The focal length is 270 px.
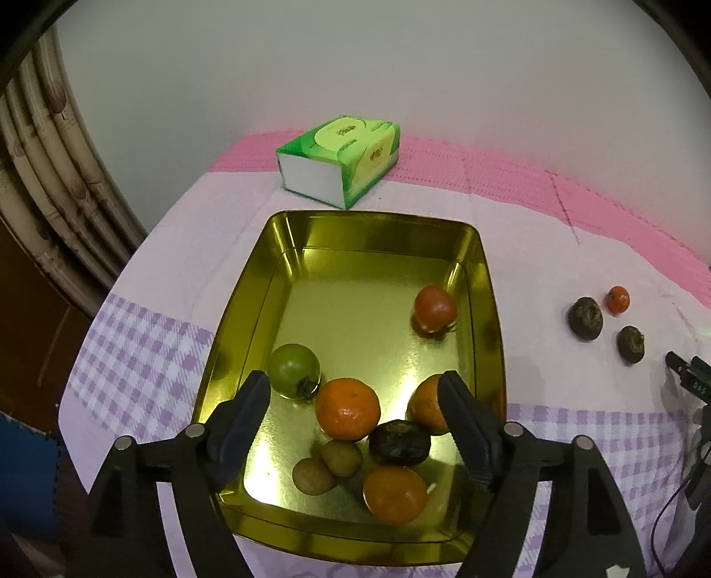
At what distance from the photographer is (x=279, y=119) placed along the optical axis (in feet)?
1.368

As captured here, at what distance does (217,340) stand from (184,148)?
24.42 inches

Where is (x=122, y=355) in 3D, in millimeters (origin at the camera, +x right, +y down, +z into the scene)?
(-237, 55, 203)

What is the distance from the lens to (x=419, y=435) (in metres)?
0.141

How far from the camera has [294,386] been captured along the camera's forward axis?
16.1 cm

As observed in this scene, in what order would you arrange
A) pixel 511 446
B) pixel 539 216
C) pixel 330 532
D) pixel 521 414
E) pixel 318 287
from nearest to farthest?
pixel 511 446, pixel 330 532, pixel 521 414, pixel 318 287, pixel 539 216

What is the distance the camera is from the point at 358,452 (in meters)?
0.149

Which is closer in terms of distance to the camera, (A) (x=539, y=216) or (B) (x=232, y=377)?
(B) (x=232, y=377)

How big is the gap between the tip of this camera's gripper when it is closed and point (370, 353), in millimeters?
70

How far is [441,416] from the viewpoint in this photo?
0.147m

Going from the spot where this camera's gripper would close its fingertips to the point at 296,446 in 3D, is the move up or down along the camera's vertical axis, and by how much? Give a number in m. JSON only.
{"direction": "down", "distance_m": 0.063}

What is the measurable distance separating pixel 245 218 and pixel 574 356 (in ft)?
1.235

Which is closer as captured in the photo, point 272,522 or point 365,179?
point 272,522

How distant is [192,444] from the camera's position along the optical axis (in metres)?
0.063

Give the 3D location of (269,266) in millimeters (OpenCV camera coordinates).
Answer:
(-72, -30, 225)

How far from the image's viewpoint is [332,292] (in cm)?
23.0

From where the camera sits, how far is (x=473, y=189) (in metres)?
0.311

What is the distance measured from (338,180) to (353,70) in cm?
24.5

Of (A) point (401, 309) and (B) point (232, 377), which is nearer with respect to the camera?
(B) point (232, 377)

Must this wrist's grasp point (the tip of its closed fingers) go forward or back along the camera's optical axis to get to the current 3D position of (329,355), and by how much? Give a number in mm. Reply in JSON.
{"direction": "forward", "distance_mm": 70}

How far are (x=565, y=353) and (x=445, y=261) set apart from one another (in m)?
0.143

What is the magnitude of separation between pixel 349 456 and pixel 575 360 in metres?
0.209

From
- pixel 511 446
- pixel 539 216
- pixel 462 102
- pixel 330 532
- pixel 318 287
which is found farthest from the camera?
pixel 462 102

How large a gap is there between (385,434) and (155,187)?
2.985ft

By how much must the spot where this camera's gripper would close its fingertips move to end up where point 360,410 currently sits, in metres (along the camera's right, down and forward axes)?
(0.004, 0.027, 0.018)

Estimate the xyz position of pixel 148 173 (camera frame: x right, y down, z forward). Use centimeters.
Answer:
(-61.5, -38.6, 58.0)

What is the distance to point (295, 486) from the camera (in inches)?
5.87
